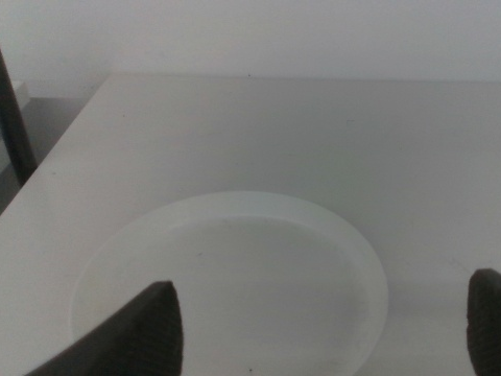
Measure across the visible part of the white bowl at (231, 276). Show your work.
True size ≈ 19.8 cm
Edges: (78, 283), (386, 283)
Size in the image = 386 − 78 = 308 px
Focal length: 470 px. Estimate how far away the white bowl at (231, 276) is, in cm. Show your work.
Distance = focal length × true size / size in the image = 470 × 19.8 / 308 = 30.2 cm
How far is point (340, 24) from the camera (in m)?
0.590
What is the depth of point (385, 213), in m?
0.398
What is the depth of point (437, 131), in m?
0.530
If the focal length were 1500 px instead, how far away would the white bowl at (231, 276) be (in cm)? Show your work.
Distance = focal length × true size / size in the image = 1500 × 19.8 / 308 = 96.4 cm
